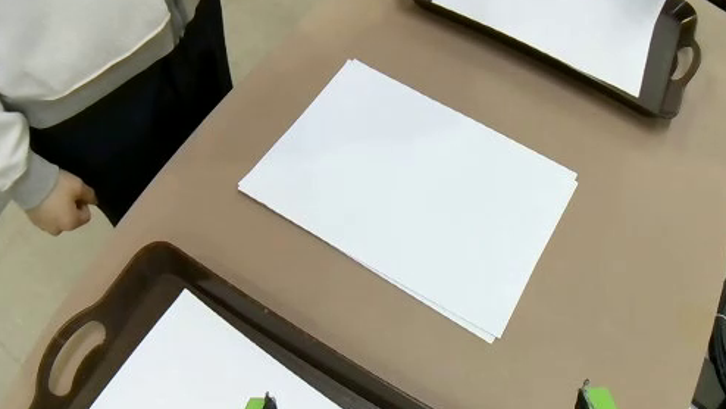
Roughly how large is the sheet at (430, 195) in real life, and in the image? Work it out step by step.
Real size ≈ 29.2 cm
Edge pixels: (302, 117), (537, 260)
Apparent size = √((537 − 302)² + (260 − 117)²) = 275 px
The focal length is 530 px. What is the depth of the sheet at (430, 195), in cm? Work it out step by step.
Depth = focal length × real size / apparent size = 530 × 29.2 / 275 = 56.3 cm
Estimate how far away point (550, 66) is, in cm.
63.4
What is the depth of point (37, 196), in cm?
50.9
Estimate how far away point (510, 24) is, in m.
0.650
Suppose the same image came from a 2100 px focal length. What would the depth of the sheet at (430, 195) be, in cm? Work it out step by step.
Depth = focal length × real size / apparent size = 2100 × 29.2 / 275 = 223.0 cm
